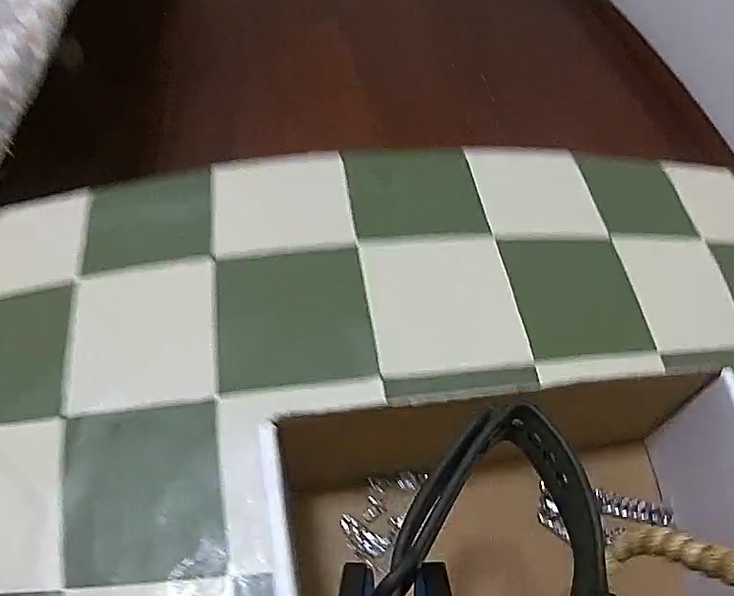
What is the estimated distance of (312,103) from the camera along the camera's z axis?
110.4cm

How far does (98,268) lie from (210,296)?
0.070 m

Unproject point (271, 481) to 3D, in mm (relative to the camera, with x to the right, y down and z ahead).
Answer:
(-29, 54, 166)

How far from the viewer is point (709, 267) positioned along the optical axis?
333 millimetres

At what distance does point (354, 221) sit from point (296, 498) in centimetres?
15.7

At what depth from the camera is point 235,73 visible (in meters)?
1.155

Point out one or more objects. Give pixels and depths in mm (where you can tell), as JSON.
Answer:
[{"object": "black wristwatch", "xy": [559, 485]}, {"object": "open cardboard box", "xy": [716, 398], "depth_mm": 205}]

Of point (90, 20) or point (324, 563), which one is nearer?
point (324, 563)

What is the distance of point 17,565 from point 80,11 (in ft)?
5.303

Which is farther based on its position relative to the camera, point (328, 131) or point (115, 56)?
point (115, 56)

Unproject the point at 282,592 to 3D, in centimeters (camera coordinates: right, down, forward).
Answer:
(-2.4, 8.1, 14.7)

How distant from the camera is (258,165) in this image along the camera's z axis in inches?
13.56

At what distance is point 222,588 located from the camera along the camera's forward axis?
209 millimetres

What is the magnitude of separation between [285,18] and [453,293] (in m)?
1.246

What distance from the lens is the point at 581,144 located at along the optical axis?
1.116 metres

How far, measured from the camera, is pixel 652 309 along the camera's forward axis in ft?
1.009

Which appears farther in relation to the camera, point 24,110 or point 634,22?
point 634,22

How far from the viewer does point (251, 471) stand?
0.784 ft
